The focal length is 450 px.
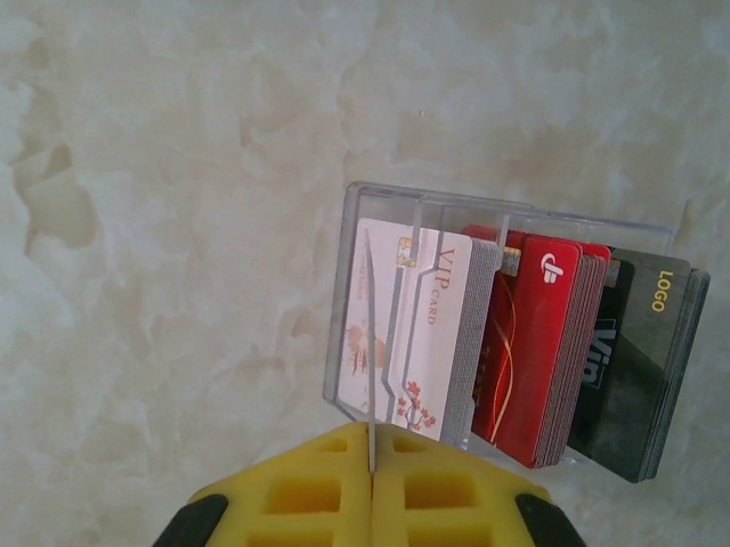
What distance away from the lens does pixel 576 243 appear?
6.25 inches

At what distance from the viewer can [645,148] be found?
0.771ft

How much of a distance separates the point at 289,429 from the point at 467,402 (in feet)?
0.300

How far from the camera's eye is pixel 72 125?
16.9 centimetres

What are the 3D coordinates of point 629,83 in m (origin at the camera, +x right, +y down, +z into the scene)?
(0.133, -0.098, 0.224)

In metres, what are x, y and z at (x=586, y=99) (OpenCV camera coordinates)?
(0.110, -0.088, 0.220)

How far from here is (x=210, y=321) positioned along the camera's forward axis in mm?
198

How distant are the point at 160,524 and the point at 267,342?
0.104 metres

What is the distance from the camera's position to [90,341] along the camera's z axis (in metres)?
0.187

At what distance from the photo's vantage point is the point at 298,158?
0.192 metres

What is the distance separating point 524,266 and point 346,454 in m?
0.121

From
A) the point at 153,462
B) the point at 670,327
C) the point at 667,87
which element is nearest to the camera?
the point at 670,327

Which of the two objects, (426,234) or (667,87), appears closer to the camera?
(426,234)

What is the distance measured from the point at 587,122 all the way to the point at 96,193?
22.7 centimetres

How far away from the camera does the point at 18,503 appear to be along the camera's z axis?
19.4 centimetres

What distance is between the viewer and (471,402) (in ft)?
0.583

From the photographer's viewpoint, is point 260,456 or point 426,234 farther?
point 260,456
